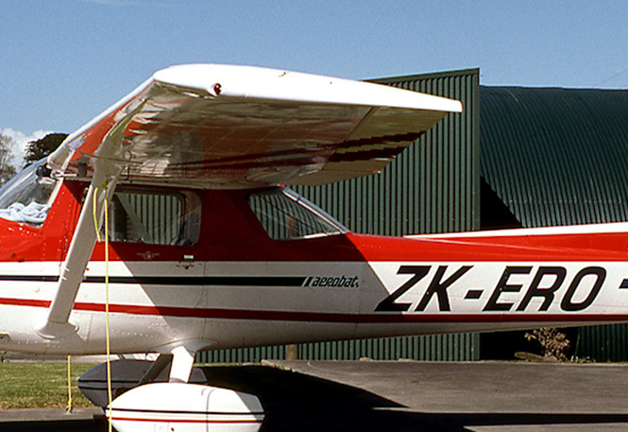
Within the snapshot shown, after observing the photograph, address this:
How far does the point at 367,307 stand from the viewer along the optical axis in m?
9.62

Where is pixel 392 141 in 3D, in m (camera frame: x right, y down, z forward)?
(0.61, -0.58, 7.49)

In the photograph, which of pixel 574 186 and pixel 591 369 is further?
pixel 574 186

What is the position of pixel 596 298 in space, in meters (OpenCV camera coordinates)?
(2.92, 0.85, 9.94)

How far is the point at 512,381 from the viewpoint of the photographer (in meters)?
14.4

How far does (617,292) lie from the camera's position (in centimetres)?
997

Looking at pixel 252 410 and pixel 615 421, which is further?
pixel 615 421

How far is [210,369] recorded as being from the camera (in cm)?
1593

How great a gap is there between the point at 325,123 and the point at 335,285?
3169 mm

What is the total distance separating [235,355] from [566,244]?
34.6 ft

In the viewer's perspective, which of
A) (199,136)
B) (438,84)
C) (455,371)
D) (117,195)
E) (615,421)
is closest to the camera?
(199,136)

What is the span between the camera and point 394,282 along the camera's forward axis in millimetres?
9666

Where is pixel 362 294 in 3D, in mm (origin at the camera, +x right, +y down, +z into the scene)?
(479, 779, 9598)

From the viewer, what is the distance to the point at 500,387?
44.8 feet

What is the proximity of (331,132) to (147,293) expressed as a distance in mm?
2910

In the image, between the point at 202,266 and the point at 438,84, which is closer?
the point at 202,266

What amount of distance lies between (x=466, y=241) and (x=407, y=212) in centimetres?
963

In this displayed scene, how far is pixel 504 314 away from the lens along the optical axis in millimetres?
9854

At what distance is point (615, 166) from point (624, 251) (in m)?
13.2

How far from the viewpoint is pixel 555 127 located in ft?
77.2

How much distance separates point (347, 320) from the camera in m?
9.66

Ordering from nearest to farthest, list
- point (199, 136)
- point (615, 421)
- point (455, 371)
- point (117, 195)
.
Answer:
1. point (199, 136)
2. point (117, 195)
3. point (615, 421)
4. point (455, 371)

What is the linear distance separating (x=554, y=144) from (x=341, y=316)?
1460cm
